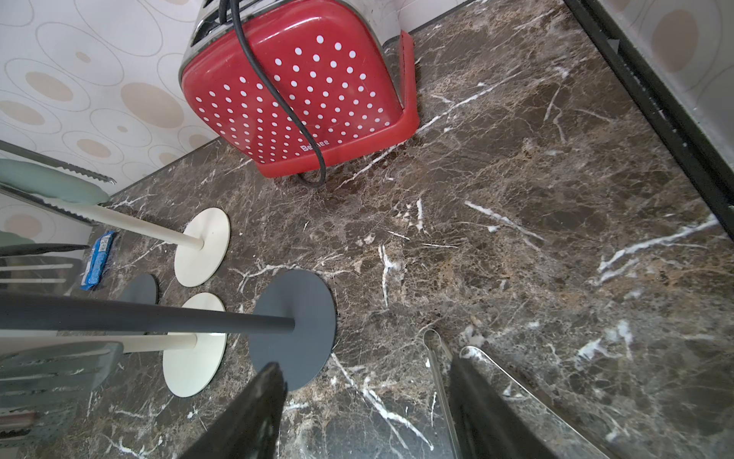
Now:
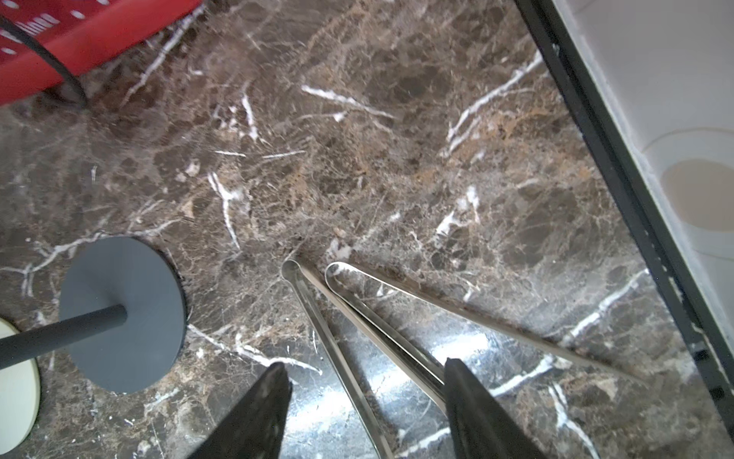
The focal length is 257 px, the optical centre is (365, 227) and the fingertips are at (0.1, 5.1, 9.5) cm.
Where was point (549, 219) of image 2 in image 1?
[731, 387]
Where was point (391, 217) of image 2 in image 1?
[530, 324]
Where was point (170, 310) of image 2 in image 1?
[322, 336]
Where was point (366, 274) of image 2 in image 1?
[500, 369]
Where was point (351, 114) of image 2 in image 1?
[503, 228]
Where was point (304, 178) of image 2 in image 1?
[452, 268]
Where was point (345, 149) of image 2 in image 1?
[493, 254]
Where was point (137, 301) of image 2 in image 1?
[302, 319]
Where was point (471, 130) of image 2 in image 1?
[627, 268]
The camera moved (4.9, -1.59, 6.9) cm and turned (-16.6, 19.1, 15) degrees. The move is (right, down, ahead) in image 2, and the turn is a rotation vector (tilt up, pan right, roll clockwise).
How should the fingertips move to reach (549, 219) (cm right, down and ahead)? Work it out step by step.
Same point in image 1: (731, 387)
Lens distortion: small
Without the rotation = (731, 387) rotated by (16.6, -19.1, -15) degrees = (548, 213)
Parallax in y = 213 - 219 = -6 px, too small to triangulate
Estimated depth ≈ 19.8 cm
Right of the camera = (x - centre x) × depth / focal length = (549 - 365) × 19.8 / 257 = 14.2 cm
Down from the camera = (y - centre y) × depth / focal length = (219 - 227) × 19.8 / 257 = -0.6 cm
From the fingertips = (right, down, depth) - fingertips = (14.2, -0.6, 19.8) - (0.1, 5.1, 9.5) = (14.1, -5.7, 10.3) cm
If I closed now, would that point be between the fingertips? no
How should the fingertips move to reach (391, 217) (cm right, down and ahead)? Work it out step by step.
Same point in image 1: (530, 324)
Lens distortion: small
Without the rotation = (530, 324) rotated by (16.6, -19.1, -15) degrees = (430, 211)
Parallax in x = 430 - 391 = 39 px
Pixels from centre = 430 - 365 = 65 px
Depth = (focal length × move right - pixels from centre × move ahead) / parallax = (257 × 4.9 - 65 × 6.9) / 39 = (1259.3 - 448.5) / 39 = 810.8 / 39 = 20.8 cm
Right of the camera = (x - centre x) × depth / focal length = (391 - 365) × 20.8 / 257 = 2.1 cm
Down from the camera = (y - centre y) × depth / focal length = (217 - 227) × 20.8 / 257 = -0.8 cm
From the fingertips = (right, down, depth) - fingertips = (2.1, -0.8, 20.8) - (0.1, 5.1, 9.5) = (2.0, -5.9, 11.3) cm
If I closed now, would that point be between the fingertips? no
